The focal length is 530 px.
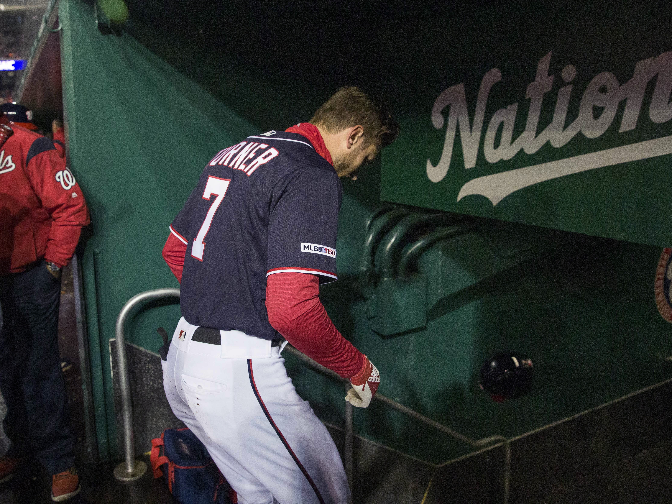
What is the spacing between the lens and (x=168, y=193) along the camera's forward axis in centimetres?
304

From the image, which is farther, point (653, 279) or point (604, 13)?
point (653, 279)

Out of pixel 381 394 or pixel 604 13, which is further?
pixel 381 394

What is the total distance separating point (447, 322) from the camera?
3.81 m

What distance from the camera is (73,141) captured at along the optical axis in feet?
9.02

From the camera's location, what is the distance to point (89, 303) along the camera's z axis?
289 centimetres

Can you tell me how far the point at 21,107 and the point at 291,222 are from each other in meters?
3.31

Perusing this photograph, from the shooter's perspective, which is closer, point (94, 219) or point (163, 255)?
point (163, 255)

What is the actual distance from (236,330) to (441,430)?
1812mm

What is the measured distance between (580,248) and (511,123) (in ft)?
6.11

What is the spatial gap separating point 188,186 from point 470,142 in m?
1.64

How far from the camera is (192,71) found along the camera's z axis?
9.89 feet

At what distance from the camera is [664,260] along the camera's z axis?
4.91 m

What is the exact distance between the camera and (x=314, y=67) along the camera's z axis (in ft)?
11.4

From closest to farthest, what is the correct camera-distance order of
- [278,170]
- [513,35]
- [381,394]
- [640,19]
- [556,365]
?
1. [278,170]
2. [640,19]
3. [513,35]
4. [381,394]
5. [556,365]

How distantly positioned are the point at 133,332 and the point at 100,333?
0.57 feet

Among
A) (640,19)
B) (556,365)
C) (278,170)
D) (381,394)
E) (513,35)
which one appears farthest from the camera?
(556,365)

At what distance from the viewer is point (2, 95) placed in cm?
2044

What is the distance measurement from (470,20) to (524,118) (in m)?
0.66

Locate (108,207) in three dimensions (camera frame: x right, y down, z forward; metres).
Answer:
(-1.23, -0.24, 2.87)

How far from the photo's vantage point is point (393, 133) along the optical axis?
1.87 meters

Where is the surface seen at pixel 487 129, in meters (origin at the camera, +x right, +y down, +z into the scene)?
(0.83, -0.68, 2.95)

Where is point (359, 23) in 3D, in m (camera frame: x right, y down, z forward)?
(0.15, -1.49, 3.48)
